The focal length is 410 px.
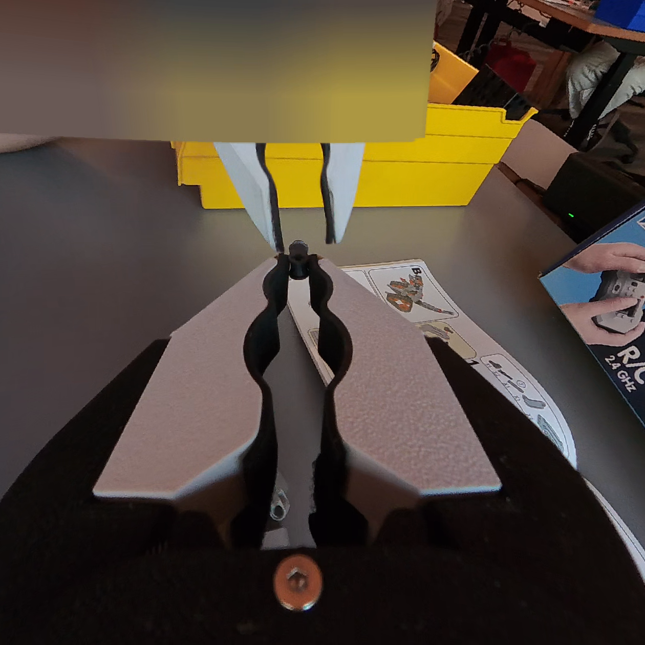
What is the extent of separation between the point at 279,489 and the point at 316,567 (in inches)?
6.03

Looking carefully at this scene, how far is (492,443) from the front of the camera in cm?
7.4

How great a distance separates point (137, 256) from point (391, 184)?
22.4 centimetres

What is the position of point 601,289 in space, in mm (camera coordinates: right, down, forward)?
(180, -24, 275)

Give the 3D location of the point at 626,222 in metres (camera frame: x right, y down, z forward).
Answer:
(0.199, -0.068, 0.276)

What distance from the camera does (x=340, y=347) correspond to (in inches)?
3.87

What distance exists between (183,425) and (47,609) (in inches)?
1.18

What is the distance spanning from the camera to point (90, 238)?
28.6 centimetres

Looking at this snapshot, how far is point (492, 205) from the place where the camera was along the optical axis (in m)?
0.433

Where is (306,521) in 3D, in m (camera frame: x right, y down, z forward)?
(-0.008, 0.089, 0.195)

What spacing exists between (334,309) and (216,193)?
0.255 m

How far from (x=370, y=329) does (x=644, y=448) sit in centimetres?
25.0

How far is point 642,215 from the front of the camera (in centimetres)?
27.0

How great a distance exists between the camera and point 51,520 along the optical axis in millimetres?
61

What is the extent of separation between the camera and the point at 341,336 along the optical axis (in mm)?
99

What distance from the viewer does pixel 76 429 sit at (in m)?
0.074

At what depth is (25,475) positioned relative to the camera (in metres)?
0.066

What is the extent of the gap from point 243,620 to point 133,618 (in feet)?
0.041
